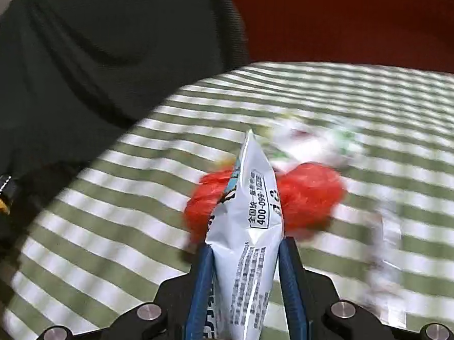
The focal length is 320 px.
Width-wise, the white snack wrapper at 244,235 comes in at 2.8 centimeters.
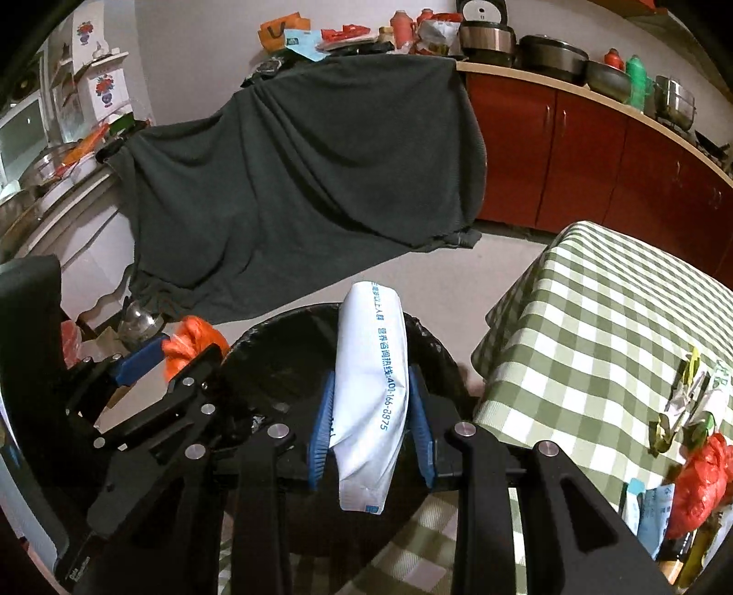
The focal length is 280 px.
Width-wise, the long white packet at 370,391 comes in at 2.8 centimeters.
